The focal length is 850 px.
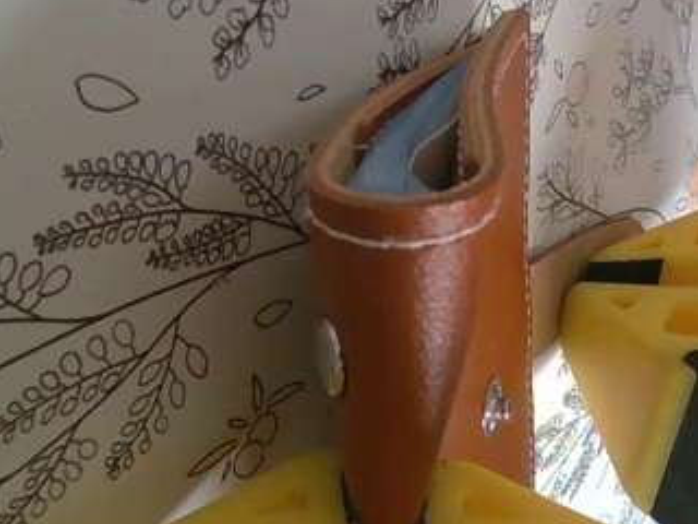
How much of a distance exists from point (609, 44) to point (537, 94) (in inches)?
1.27

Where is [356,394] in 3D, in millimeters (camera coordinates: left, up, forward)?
(-1, -11, 71)

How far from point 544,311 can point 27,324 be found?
112 millimetres

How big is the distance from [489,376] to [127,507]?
5.1 cm

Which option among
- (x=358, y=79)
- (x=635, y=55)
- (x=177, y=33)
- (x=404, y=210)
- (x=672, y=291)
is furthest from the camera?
(x=635, y=55)

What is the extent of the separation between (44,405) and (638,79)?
0.150m

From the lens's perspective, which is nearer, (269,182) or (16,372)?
(16,372)

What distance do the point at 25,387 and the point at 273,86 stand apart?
4.2 centimetres

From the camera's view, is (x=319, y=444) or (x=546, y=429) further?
(x=546, y=429)

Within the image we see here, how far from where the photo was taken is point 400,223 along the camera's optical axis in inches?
2.49

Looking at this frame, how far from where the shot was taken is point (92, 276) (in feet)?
0.275

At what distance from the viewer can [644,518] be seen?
26.7cm

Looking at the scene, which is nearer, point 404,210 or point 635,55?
point 404,210

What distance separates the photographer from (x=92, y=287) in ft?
0.276

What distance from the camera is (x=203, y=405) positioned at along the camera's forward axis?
0.100 m

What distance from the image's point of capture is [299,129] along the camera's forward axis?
0.102 meters

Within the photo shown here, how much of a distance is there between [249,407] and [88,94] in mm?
45

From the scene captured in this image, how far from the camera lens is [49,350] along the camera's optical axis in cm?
8.2

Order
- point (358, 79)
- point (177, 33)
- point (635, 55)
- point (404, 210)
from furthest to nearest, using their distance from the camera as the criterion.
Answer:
1. point (635, 55)
2. point (358, 79)
3. point (177, 33)
4. point (404, 210)

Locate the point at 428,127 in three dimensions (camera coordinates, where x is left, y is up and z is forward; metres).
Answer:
(-0.008, 0.014, 0.088)

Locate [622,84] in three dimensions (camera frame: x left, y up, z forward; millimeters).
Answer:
(-59, 38, 180)

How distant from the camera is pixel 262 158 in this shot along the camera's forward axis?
99 mm

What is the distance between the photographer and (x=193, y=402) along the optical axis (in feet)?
0.325
